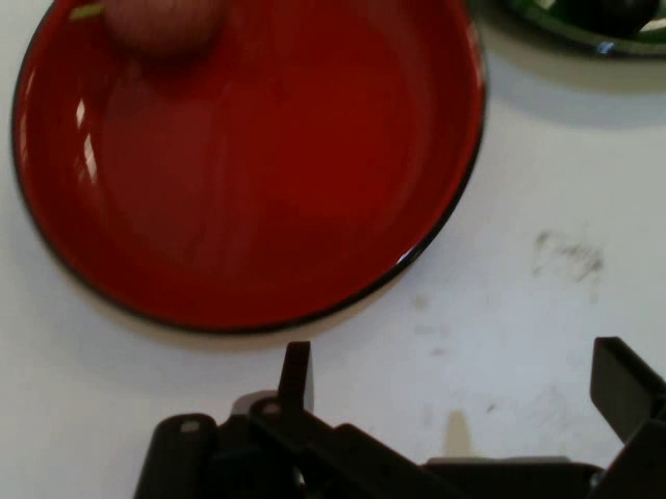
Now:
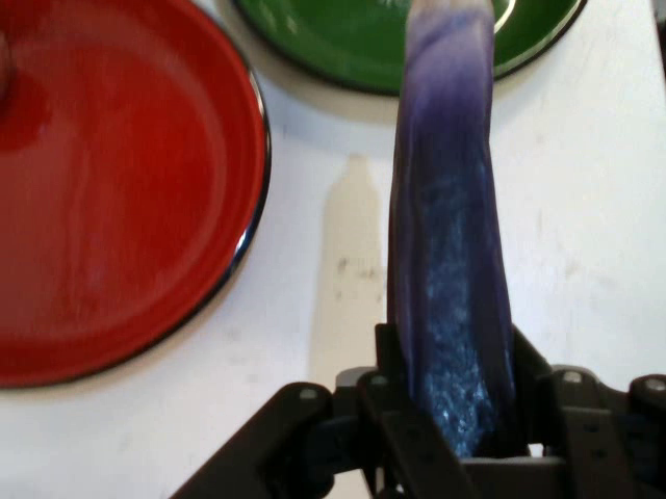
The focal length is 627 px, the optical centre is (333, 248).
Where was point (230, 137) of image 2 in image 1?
[433, 98]
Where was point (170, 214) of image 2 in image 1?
[363, 173]
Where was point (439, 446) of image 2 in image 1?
on the gripper
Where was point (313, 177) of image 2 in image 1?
[512, 148]
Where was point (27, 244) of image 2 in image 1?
[220, 191]
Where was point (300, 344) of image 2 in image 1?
[492, 320]
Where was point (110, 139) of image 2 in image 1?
[306, 95]
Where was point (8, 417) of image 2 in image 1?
[191, 360]
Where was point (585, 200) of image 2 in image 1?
out of view
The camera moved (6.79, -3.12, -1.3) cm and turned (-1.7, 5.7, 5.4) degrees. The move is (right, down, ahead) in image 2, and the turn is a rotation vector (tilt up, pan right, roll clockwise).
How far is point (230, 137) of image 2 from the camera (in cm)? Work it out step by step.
Same point in image 1: (433, 98)
Lens distortion: small
With the camera's turn undone = (433, 98) rotated by (1.7, -5.7, -5.4) degrees = (355, 74)
Shift in x = 355 - 230 = 125 px
Pixels from centre = 355 - 333 = 22 px
Depth = (focal length · move right - pixels from centre · move ahead) / shift = (627 · 6.79 - 22 · (-1.3)) / 125 = (4257.33 - (-28.6)) / 125 = 4285.93 / 125 = 34.3 cm
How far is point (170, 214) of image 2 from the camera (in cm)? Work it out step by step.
Same point in image 1: (363, 173)
Lens distortion: small
With the camera's turn undone = (363, 173) rotated by (1.7, -5.7, -5.4) degrees = (293, 154)
Shift in x = 293 - 170 = 123 px
Pixels from centre = 293 - 333 = -40 px
Depth = (focal length · move right - pixels from centre · move ahead) / shift = (627 · 6.79 - (-40) · (-1.3)) / 123 = (4257.33 - 52) / 123 = 4205.33 / 123 = 34.2 cm
